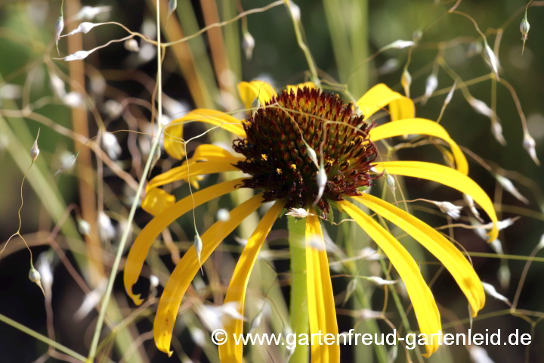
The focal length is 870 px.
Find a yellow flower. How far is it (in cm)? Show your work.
Pixel: (299, 187)
Endpoints: (145, 209), (480, 190)
Span in pixels = √((480 - 145)² + (209 - 190)²) = 336 px
Actual span ≈ 6.9 cm
Depth = focal length · actual span / span in pixels = 870 · 6.9 / 336 = 17.9 cm
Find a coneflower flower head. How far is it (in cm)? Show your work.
Pixel: (294, 143)
Endpoints: (233, 146), (374, 150)
Span in pixels = √((374 - 233)² + (150 - 146)²) = 141 px
Actual span ≈ 2.9 cm
Depth = focal length · actual span / span in pixels = 870 · 2.9 / 141 = 17.9 cm
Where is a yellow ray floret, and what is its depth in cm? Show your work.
Pixel: (192, 269)
Endpoints: (156, 343), (260, 193)
Span in pixels = √((260 - 156)² + (343 - 193)²) = 183 px
Actual span ≈ 3.5 cm
Depth = focal length · actual span / span in pixels = 870 · 3.5 / 183 = 16.6 cm
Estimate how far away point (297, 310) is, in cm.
17.2
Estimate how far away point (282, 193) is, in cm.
17.6
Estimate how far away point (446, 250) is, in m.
0.168
